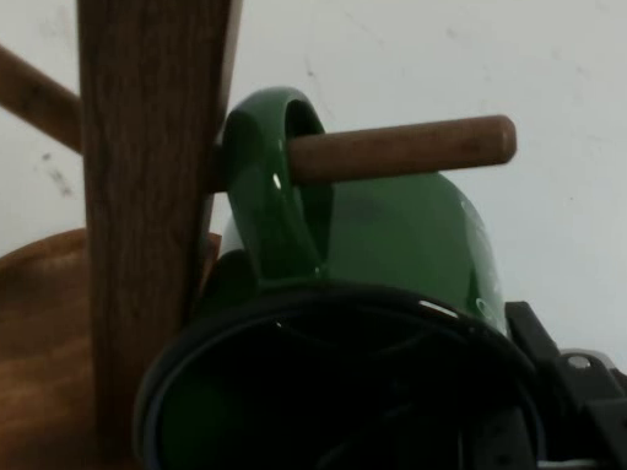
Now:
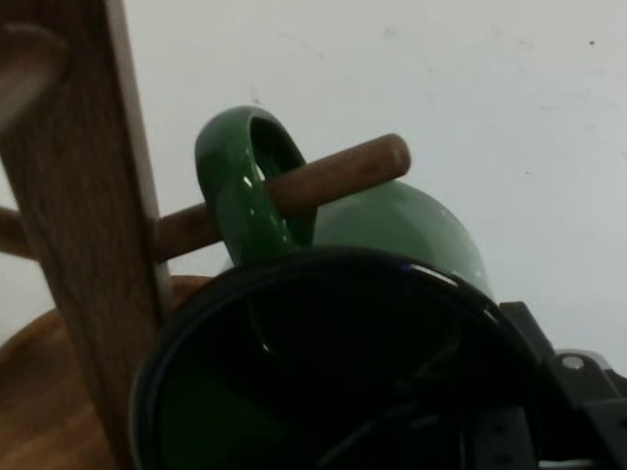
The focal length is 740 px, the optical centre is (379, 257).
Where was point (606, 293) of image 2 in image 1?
out of view
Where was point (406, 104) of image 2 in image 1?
[458, 104]
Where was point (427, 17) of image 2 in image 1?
[490, 24]
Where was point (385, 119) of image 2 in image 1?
[436, 113]
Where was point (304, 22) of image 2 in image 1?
[369, 2]
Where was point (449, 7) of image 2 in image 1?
[513, 20]
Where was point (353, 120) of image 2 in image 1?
[404, 108]
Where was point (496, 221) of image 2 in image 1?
[532, 237]
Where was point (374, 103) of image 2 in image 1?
[427, 95]
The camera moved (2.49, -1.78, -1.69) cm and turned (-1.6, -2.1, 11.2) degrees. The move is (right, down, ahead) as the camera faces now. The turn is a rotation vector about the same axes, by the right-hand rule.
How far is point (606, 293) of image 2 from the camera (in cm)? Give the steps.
In image 1: out of view, so can't triangulate
Depth by eye ~ 36.8 cm
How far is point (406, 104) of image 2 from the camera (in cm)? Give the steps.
In image 1: (458, 104)
Lens distortion: small
With the camera's turn undone = (458, 104) rotated by (1.6, 2.1, -11.2) degrees = (452, 67)
Shift in x = 452 - 406 = 46 px
Pixels from centre = 452 - 379 = 73 px
Depth = (focal length * move right - pixels from centre * move ahead) / shift = (740 * 2.49 - 73 * (-1.69)) / 46 = (1842.6 - (-123.37)) / 46 = 1965.97 / 46 = 42.7 cm
